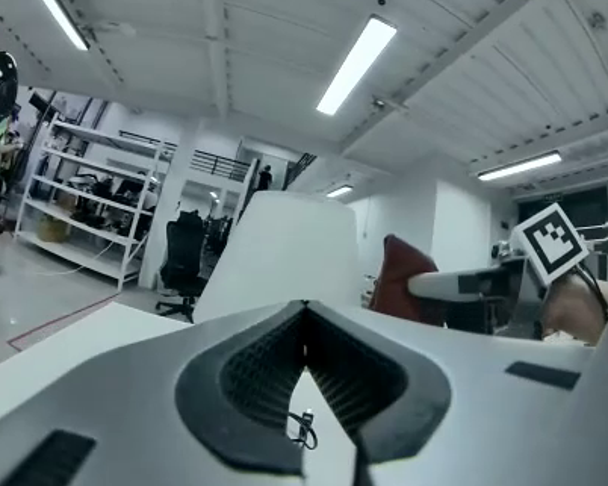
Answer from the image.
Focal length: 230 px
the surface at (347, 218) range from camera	275 mm
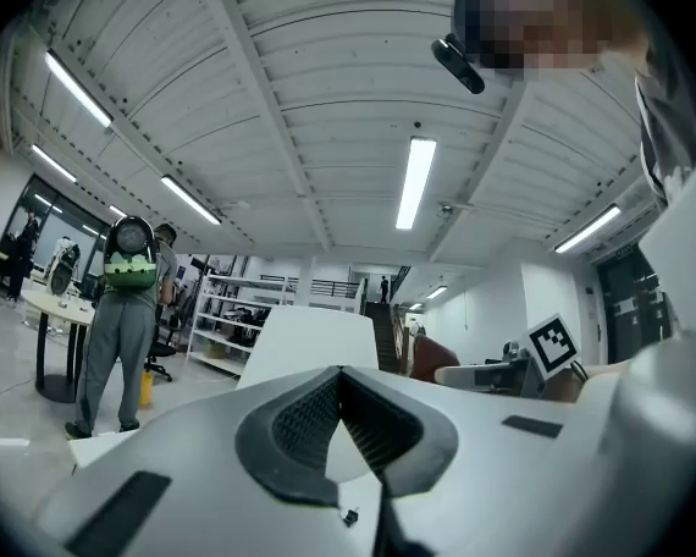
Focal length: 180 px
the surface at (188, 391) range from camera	1655 mm
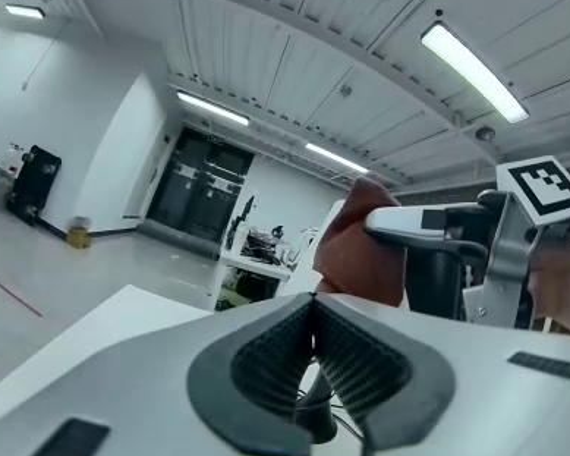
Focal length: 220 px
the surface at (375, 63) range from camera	1592 mm
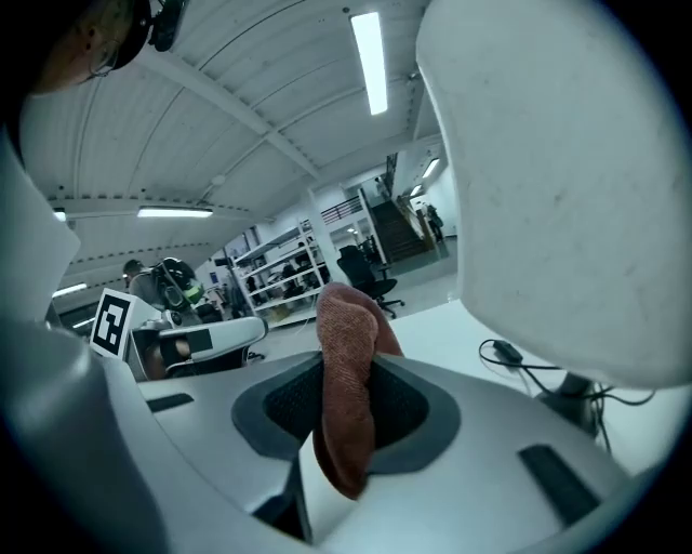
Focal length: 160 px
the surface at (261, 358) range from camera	2226 mm
